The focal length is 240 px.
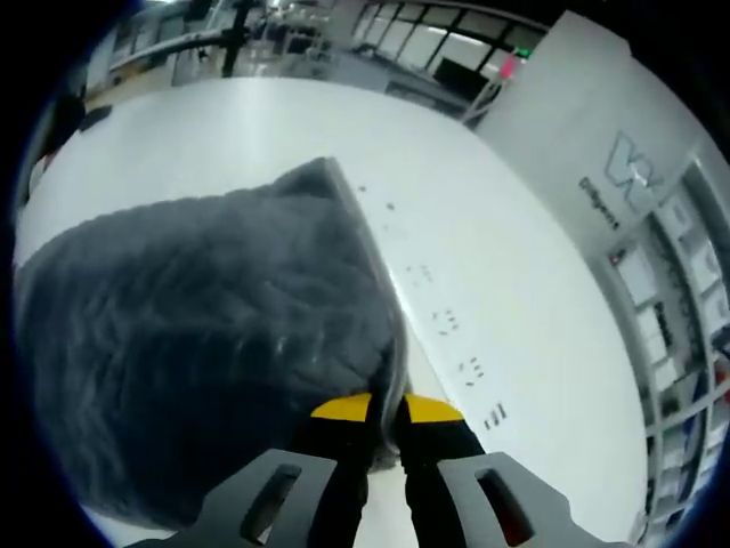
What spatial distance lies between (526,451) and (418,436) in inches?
5.85

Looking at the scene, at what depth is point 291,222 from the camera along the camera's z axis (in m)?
0.141

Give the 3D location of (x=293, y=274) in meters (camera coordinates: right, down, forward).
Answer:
(-0.046, -0.005, 0.126)

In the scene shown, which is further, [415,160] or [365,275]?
[415,160]

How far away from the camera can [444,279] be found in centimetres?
19.7

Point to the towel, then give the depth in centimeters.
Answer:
[194, 330], 9.2 centimeters

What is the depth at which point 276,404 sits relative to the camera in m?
0.090

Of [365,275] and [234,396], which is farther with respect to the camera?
[365,275]

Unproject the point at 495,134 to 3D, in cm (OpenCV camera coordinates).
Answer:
(117.5, -151.3, 189.4)

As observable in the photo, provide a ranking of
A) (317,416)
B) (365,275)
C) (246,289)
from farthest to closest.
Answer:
(365,275) → (246,289) → (317,416)

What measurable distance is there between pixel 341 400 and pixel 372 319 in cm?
4.5

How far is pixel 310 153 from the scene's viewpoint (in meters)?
0.226

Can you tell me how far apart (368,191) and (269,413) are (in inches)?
8.04

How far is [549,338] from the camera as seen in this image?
0.729 ft

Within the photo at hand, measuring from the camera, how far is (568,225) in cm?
163.8

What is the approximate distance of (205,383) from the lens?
0.083 meters

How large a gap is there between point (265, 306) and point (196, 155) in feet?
0.638

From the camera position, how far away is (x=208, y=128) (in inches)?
7.62
